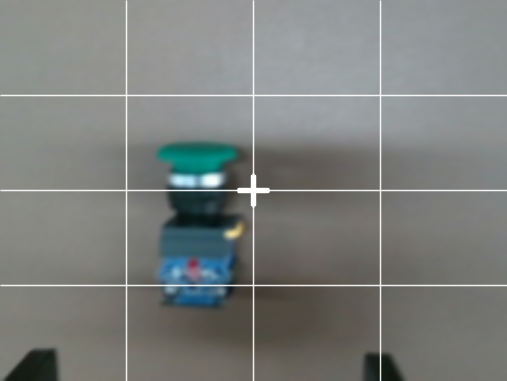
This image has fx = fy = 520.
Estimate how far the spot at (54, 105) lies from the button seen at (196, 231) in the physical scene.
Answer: approximately 10.6 cm
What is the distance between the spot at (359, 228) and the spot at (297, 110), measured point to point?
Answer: approximately 6.9 cm
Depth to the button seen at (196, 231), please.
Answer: approximately 25.0 cm
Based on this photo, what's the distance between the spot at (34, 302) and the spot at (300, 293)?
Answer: approximately 14.9 cm
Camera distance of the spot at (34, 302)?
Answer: approximately 29.4 cm
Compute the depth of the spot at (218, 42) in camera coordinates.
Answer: approximately 26.4 cm
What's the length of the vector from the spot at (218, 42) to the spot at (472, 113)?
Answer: approximately 13.2 cm
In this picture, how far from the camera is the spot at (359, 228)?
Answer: approximately 27.0 cm
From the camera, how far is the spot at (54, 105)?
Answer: approximately 27.7 cm
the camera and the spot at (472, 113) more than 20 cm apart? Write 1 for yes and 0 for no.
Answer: 1
